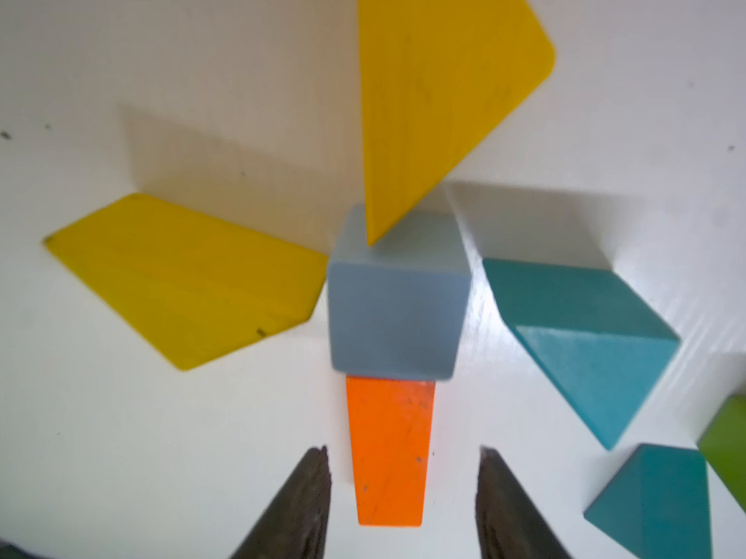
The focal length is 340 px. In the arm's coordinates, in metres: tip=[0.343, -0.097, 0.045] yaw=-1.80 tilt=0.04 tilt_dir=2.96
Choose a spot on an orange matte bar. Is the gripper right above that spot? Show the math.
Orange matte bar: at (390, 446)
Going straight down, the gripper lands at: (403, 408)
Offset right in the picture ~ -0.005 m
Offset up in the picture ~ -0.020 m
Picture right, in the arm's axes = (cos(yaw), sin(yaw)) = (cos(-1.80), sin(-1.80)) = (-0.227, -0.974)
Picture up, in the arm's axes = (-sin(yaw), cos(yaw)) = (0.974, -0.227)
Move = offset right * picture right + offset up * picture up = -0.005 * (-0.227, -0.974) + (-0.020) * (0.974, -0.227) = (-0.018, 0.009) m
Target = tip + move = (0.343, -0.097) + (-0.018, 0.009) = (0.325, -0.088) m
Distance to move = sqrt((-0.018)**2 + 0.009**2) = 0.02012 m
Lined up (within 0.02 m)? 0.02012 >= 0.02, so no
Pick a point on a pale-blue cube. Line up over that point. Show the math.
Pale-blue cube: at (395, 311)
Going straight down, the gripper lands at: (403, 408)
Offset right in the picture ~ -0.001 m
Offset up in the picture ~ 0.050 m
Picture right, in the arm's axes = (cos(yaw), sin(yaw)) = (cos(-1.80), sin(-1.80)) = (-0.227, -0.974)
Picture up, in the arm's axes = (-sin(yaw), cos(yaw)) = (0.974, -0.227)
Move = offset right * picture right + offset up * picture up = -0.001 * (-0.227, -0.974) + 0.050 * (0.974, -0.227) = (0.049, -0.010) m
Target = tip + move = (0.343, -0.097) + (0.049, -0.010) = (0.392, -0.107) m
Distance to move = sqrt(0.049**2 + (-0.010)**2) = 0.050 m
Lined up already (within 0.02 m)? 0.050 >= 0.02, so no
